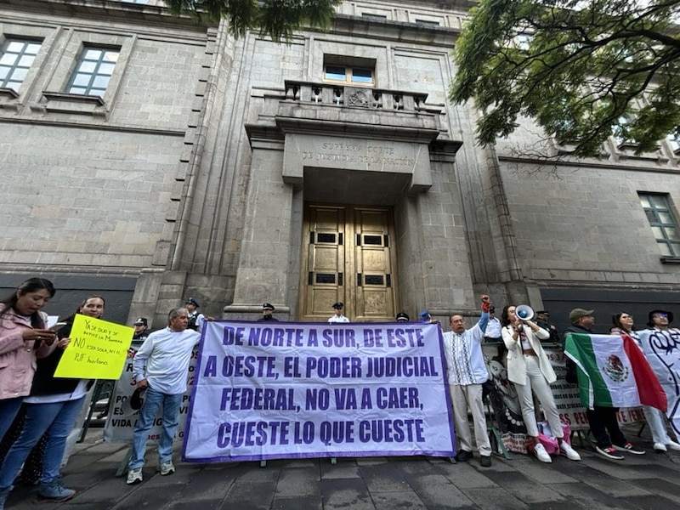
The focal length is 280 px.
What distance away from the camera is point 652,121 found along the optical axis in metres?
8.09

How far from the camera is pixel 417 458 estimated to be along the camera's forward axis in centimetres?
387

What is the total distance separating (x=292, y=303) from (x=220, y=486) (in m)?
4.40

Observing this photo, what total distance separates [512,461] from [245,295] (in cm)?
574

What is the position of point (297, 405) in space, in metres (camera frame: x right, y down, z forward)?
(-0.60, 2.13, 3.94)

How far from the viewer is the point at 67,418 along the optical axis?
315 centimetres

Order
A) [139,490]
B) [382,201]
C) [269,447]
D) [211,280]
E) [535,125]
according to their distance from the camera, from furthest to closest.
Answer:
[535,125], [382,201], [211,280], [269,447], [139,490]

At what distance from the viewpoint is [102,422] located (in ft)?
18.1

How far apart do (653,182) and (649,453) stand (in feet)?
43.0

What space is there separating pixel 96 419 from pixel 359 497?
18.5 feet

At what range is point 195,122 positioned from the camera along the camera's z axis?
9.98m

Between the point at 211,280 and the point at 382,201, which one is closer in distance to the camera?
the point at 211,280

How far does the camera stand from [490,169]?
10.7m

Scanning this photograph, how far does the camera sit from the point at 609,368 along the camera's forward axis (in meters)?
4.65

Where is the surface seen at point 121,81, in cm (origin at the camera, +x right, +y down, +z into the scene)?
(-841, -671, 1078)

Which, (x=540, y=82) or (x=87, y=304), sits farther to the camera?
(x=540, y=82)

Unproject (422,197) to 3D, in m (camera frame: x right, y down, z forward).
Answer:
(2.44, -1.70, 8.30)

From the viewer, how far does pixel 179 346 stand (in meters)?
3.71

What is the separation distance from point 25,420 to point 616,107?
1379 cm

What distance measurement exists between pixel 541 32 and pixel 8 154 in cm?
1644

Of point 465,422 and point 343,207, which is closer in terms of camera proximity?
point 465,422

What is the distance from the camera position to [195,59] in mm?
11711

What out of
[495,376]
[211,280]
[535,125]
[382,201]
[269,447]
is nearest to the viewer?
[269,447]
